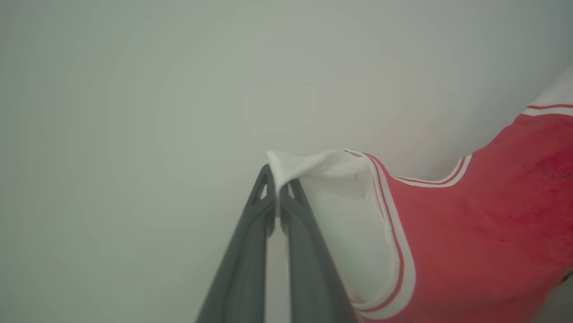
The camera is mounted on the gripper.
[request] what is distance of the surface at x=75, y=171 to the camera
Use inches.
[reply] Roughly 9.2 in.
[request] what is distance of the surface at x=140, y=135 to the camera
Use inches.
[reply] Roughly 9.9 in.
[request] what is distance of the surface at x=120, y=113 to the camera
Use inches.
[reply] Roughly 9.3 in.
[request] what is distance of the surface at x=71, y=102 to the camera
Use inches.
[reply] Roughly 8.8 in.
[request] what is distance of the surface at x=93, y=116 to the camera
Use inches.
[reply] Roughly 9.0 in.
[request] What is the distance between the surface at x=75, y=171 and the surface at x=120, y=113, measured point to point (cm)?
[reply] Roughly 8.4 cm.
